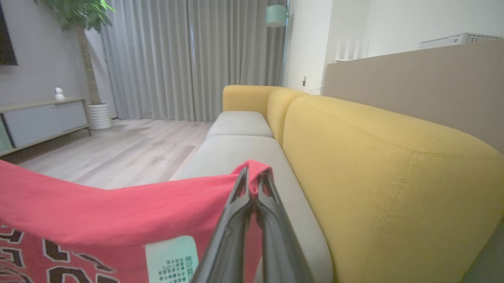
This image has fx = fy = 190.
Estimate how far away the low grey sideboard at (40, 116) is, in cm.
182.4
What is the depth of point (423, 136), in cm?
39.5
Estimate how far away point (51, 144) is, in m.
2.172
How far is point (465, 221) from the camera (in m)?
0.376
